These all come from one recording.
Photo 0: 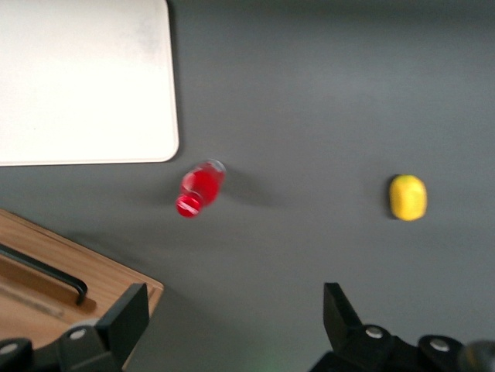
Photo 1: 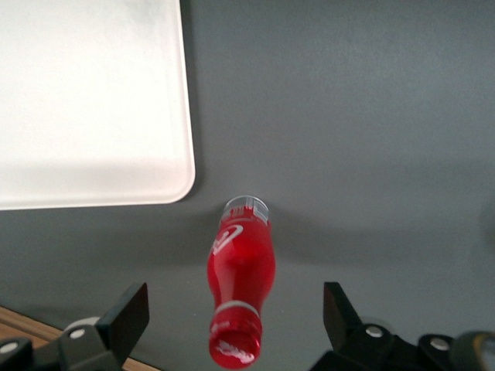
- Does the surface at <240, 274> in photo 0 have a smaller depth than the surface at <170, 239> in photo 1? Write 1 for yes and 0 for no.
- 0
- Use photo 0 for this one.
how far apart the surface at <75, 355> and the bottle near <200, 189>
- 295 millimeters
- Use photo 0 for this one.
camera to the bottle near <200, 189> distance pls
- 376 millimeters
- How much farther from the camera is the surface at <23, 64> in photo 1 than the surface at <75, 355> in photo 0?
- 197 millimeters
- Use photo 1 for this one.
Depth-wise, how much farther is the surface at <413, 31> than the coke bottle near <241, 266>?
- 90 millimeters
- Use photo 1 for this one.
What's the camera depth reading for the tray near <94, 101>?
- 291 millimeters
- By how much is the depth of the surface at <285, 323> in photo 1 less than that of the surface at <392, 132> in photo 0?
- 151 millimeters
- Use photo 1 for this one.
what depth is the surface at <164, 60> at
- 283 millimeters
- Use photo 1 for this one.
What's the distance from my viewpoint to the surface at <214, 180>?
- 313 millimeters
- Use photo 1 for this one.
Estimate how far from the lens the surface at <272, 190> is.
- 316 millimeters
